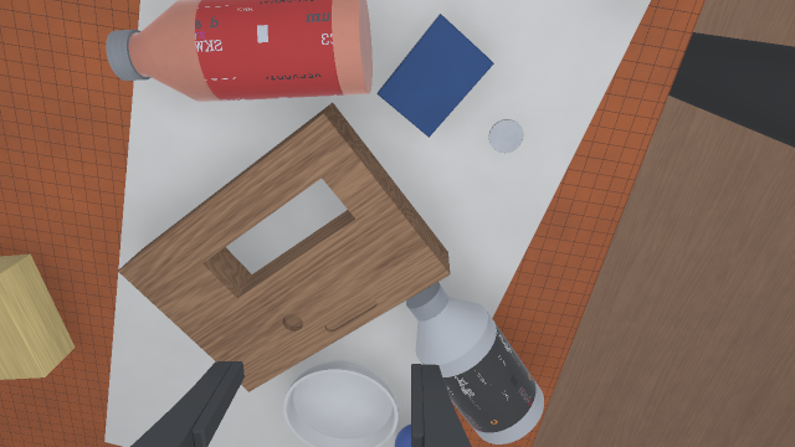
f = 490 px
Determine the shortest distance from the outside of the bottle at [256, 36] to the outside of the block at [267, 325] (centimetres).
1.0 cm.
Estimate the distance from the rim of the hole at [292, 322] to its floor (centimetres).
0.6 cm.
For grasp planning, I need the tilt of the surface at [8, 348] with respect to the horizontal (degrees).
0°.
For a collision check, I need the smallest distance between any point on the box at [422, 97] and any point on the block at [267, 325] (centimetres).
3.1 cm.
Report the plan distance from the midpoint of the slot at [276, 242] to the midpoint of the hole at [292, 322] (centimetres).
7.1 cm.
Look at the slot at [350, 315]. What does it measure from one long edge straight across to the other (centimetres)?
0.9 cm.
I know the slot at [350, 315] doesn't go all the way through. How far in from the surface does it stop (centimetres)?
0.4 cm.
